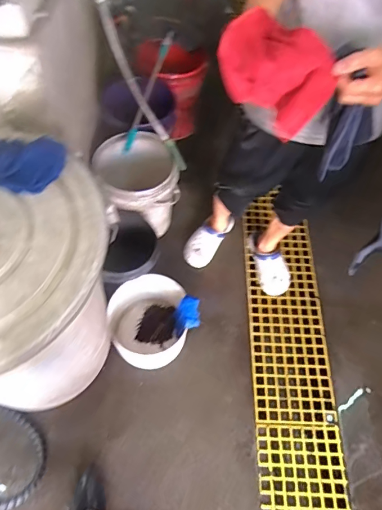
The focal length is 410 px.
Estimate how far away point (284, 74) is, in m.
0.61
